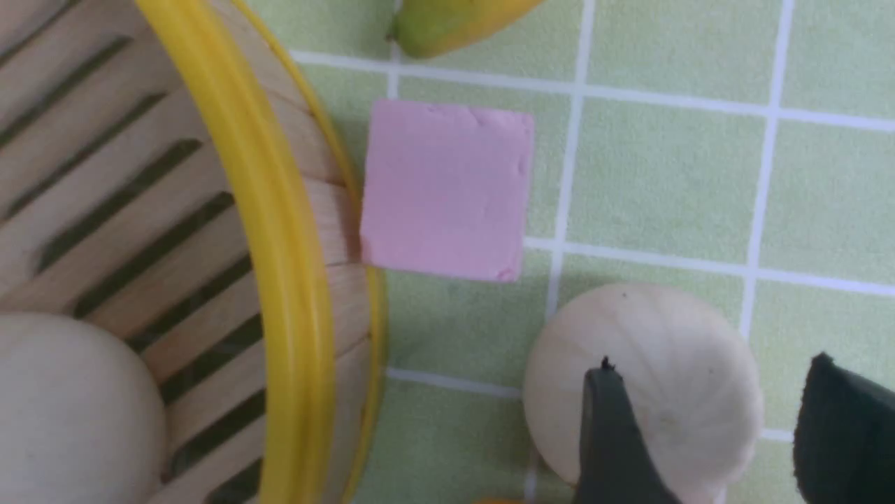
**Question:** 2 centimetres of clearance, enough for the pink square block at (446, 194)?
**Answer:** No.

